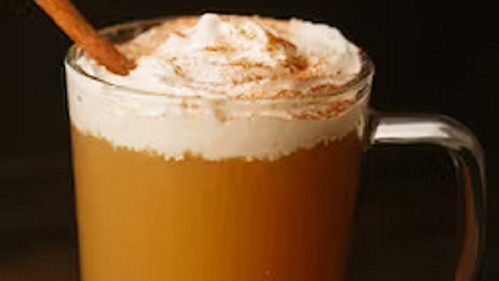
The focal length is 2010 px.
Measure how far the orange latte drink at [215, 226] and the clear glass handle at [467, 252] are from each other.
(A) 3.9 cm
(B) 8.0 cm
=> (B)
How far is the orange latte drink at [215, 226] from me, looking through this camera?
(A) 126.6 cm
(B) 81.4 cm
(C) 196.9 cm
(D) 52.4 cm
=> (D)
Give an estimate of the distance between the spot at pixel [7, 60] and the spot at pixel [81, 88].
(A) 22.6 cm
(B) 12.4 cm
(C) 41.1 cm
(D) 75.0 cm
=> (A)
